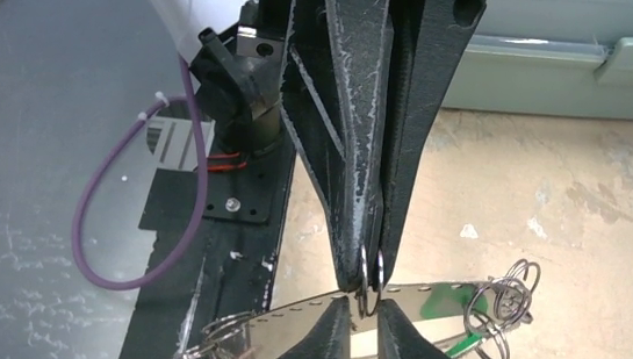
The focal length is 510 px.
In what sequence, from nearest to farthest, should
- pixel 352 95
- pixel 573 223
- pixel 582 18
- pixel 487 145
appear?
1. pixel 352 95
2. pixel 582 18
3. pixel 573 223
4. pixel 487 145

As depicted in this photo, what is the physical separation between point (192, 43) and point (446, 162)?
0.27m

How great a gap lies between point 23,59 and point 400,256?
1.485 ft

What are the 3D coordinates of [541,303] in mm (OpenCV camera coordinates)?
(208, 115, 442)

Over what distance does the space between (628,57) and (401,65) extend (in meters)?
0.41

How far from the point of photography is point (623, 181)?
0.51 meters

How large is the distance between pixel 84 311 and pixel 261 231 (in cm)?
16.0

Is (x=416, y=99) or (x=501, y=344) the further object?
(x=501, y=344)

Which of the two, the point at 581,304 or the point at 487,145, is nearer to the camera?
the point at 581,304

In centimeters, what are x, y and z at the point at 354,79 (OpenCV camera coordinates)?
(1.0, -2.5, 12.8)

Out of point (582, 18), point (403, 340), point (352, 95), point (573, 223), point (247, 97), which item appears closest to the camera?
point (403, 340)

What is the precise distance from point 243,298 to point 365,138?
0.34m

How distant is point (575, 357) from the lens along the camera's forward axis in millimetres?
416

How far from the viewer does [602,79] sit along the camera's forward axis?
46.8 cm

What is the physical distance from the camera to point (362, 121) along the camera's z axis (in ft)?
0.43

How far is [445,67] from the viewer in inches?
5.17

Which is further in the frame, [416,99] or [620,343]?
[620,343]

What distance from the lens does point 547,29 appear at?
447 mm

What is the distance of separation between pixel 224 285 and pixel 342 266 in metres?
0.33

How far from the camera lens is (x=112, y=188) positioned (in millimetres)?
496

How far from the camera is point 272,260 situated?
0.46 meters

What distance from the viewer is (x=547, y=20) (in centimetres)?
43.9

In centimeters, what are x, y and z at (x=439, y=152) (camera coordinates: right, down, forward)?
(13.1, -2.8, 52.8)
